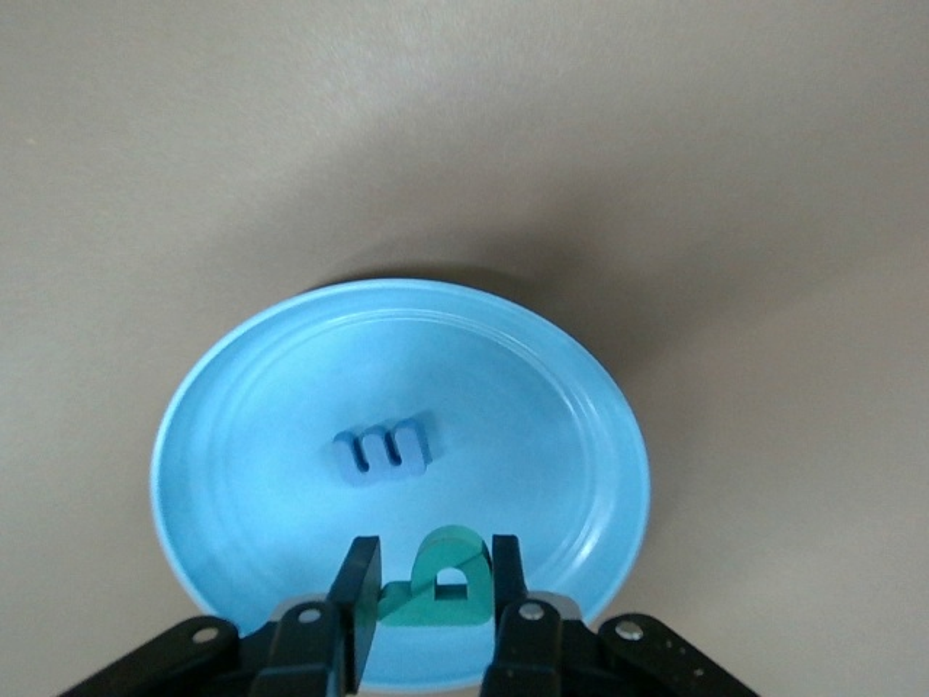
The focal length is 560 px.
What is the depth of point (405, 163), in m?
0.20
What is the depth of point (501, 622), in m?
0.11
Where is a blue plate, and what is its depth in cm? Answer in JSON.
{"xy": [533, 446], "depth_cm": 23.7}
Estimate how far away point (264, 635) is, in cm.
11.9
